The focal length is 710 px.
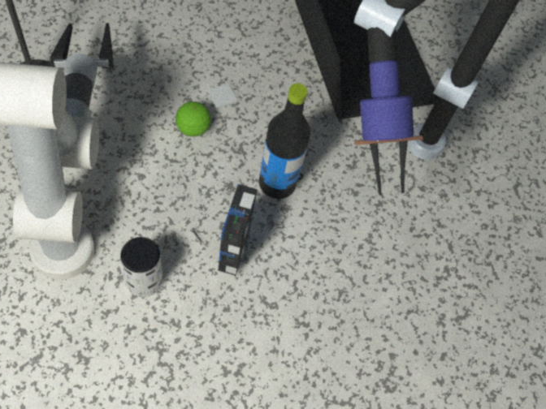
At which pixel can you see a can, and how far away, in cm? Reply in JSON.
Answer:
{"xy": [141, 266], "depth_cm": 116.3}

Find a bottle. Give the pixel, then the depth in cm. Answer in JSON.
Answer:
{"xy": [285, 146], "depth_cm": 122.2}

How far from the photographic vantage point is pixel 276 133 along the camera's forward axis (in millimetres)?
1216

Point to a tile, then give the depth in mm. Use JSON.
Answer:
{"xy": [222, 96], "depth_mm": 1482}

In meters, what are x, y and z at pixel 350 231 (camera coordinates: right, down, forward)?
(0.150, 0.053, 1.372)

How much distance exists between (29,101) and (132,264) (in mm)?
345

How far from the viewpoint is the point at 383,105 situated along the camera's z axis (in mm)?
1070

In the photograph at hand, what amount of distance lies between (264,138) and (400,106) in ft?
1.42

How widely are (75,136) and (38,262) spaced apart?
265mm

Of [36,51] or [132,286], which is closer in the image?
[132,286]

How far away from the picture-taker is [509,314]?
132.6 cm

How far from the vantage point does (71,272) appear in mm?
1244

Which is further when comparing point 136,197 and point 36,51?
point 36,51

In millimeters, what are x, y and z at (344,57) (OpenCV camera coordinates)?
(158, -324, 1557)

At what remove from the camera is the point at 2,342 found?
47.36 inches

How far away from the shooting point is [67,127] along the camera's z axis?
3.498ft

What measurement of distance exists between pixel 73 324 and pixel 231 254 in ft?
0.99

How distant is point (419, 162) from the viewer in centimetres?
146.3

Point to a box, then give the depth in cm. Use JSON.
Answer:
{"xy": [236, 229], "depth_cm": 116.4}

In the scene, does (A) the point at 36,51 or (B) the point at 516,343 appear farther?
(A) the point at 36,51

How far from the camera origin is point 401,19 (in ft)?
3.56
